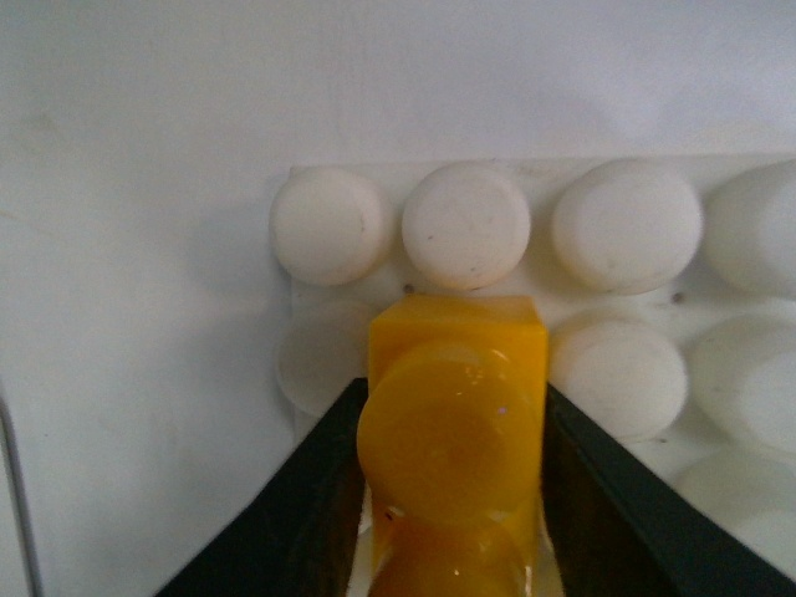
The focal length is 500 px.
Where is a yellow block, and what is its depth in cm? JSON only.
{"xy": [454, 430], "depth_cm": 7.2}
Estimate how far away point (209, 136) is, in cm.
13.3
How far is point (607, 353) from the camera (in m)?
0.095
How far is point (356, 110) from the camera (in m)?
0.123
